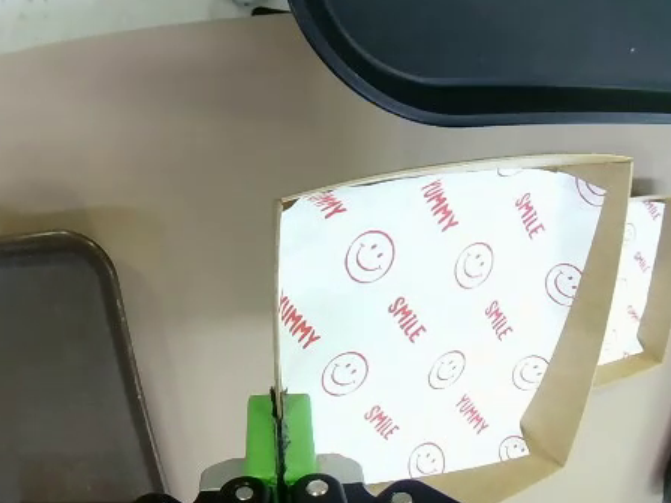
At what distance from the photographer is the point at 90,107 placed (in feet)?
0.93

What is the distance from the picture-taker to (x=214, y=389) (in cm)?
35.3

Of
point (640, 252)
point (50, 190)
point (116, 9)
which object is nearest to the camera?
point (50, 190)

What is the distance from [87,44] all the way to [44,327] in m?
0.18

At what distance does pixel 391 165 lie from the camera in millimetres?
329

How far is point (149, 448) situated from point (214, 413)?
5.6cm

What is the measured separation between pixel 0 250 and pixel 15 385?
0.10 metres

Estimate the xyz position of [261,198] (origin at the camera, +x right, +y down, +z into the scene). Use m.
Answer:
(-0.044, -0.032, 0.319)

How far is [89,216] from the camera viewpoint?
30.1 centimetres

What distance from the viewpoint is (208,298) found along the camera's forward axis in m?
0.33

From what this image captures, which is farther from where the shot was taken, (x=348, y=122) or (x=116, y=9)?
(x=116, y=9)

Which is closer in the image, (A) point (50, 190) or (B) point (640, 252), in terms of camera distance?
(A) point (50, 190)

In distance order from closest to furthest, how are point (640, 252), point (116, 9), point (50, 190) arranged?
point (50, 190) → point (640, 252) → point (116, 9)

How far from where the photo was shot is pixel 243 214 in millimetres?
320

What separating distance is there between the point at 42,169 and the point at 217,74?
119mm

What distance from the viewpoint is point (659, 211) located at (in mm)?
371

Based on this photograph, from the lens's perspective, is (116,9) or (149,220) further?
(116,9)

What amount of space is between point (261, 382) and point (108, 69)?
0.22 metres

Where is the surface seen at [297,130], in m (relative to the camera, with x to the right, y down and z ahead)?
(-0.022, -0.070, 0.312)

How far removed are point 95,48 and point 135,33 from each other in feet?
0.08

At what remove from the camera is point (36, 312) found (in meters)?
0.31

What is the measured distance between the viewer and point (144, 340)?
0.33 meters

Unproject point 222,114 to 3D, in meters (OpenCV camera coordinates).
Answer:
(-0.064, -0.079, 0.300)
